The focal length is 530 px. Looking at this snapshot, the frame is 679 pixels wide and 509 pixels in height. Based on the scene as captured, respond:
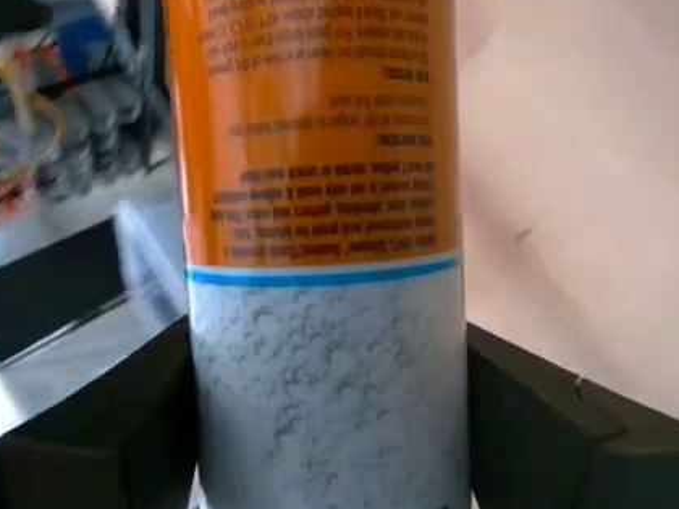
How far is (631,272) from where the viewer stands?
24.7 cm

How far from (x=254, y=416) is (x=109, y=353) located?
4.632 m

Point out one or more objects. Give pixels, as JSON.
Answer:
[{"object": "white band", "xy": [330, 391]}]

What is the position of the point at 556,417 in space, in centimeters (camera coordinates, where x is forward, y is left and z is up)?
(7.0, -2.7, -2.1)

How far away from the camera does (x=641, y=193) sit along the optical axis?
0.227m

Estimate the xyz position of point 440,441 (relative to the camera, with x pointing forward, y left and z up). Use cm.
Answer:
(8.2, -1.5, -2.9)

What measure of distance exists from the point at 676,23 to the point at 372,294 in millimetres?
178

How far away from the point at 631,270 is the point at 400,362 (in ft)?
0.678

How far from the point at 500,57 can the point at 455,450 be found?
20.6cm

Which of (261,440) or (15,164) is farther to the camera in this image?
(15,164)

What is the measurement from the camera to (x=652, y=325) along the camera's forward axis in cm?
25.2

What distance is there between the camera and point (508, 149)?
26.5 cm

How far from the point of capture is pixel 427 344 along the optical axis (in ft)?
0.265

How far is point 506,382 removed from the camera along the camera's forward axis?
8.1cm

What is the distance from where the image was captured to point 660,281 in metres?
0.239

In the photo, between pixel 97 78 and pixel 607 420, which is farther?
pixel 97 78

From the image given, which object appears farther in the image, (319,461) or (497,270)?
(497,270)

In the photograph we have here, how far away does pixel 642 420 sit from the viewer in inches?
2.66
